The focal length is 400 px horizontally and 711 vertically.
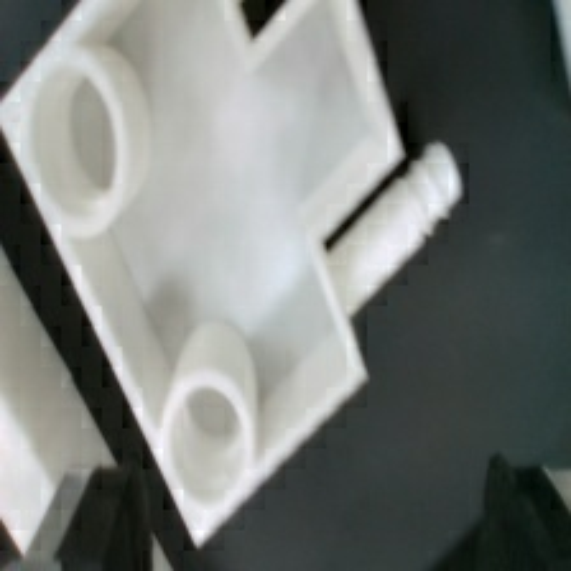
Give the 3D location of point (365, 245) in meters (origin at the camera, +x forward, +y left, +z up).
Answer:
(0.144, -0.027, 0.007)

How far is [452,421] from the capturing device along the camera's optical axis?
6.91 inches

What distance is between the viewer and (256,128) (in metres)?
0.15

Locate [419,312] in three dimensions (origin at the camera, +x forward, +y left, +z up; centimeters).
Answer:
(16.7, -5.4, -0.7)

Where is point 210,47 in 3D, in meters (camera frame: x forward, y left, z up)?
(0.145, 0.029, 0.047)

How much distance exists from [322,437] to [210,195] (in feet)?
0.25

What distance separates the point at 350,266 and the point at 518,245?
73mm

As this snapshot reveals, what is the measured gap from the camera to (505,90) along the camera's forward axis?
153 millimetres

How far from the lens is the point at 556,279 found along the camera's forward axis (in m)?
0.17

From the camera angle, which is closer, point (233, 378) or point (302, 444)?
point (233, 378)

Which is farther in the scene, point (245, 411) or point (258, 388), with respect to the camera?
point (258, 388)

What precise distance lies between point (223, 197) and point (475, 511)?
0.14 m

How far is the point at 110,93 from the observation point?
0.399 feet

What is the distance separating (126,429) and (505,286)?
16.2 cm

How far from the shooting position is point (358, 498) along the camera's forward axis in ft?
0.59

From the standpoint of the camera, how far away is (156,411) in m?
0.14

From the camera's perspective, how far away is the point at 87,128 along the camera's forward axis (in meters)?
0.15

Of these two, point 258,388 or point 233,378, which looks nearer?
point 233,378

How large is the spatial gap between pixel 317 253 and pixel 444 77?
0.215ft

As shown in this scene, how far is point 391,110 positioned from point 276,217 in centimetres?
4.9

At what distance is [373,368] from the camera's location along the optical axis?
0.17 meters
